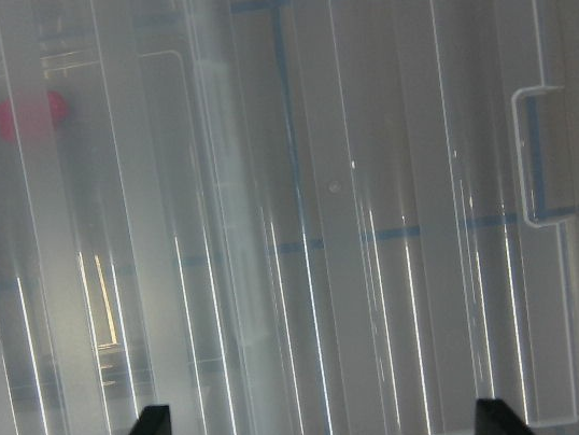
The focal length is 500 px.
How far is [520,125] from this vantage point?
0.50 meters

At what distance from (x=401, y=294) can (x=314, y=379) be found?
12.3 cm

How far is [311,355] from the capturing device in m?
0.50

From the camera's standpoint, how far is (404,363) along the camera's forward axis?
50.2 cm

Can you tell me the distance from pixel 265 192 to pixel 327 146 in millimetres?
76

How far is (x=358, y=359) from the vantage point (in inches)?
19.74

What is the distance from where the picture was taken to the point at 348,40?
0.49m

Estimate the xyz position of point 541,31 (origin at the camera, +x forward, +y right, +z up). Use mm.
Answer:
(494, 245, 180)

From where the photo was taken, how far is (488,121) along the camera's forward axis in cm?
49.6

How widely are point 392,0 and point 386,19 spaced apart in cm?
1.9

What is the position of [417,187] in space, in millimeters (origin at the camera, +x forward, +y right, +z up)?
(497, 126, 29)

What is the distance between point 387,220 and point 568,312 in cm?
20.6

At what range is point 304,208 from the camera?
496mm

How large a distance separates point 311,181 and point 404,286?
0.461 feet

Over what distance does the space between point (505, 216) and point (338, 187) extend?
0.17 m

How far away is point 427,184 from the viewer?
497mm

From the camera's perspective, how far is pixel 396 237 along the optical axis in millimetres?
499

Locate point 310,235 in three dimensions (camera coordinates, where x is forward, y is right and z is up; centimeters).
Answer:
(49.7, 2.1, -1.8)
